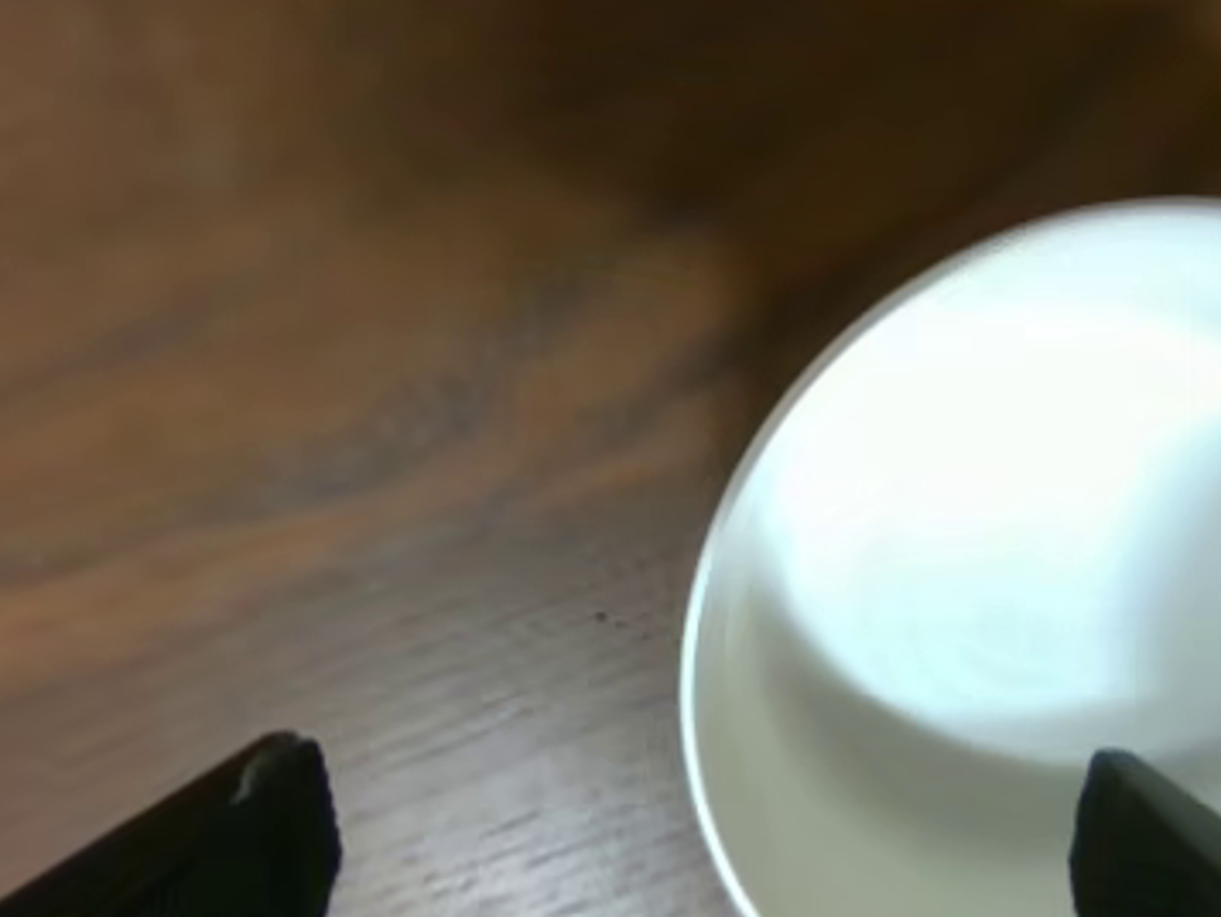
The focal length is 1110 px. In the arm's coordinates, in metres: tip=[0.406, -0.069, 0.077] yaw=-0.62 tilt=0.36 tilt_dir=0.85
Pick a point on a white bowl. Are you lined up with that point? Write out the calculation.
White bowl: at (1171, 504)
Going straight down, the gripper lands at: (667, 601)
Offset right in the image: about 0.081 m
Offset up in the image: about 0.017 m
Image right, in the arm's axes = (cos(yaw), sin(yaw)) = (cos(-0.62), sin(-0.62)) = (0.814, -0.581)
Image up, in the arm's axes = (-sin(yaw), cos(yaw)) = (0.581, 0.814)
Move = offset right * image right + offset up * image up = 0.081 * (0.814, -0.581) + 0.017 * (0.581, 0.814) = (0.076, -0.033) m
New position = tip + move = (0.406, -0.069) + (0.076, -0.033) = (0.482, -0.102) m
Distance to move = sqrt(0.076^2 + (-0.033)^2) = 0.083 m
Lined up (within 0.02 m)? 0.083 >= 0.02, so no
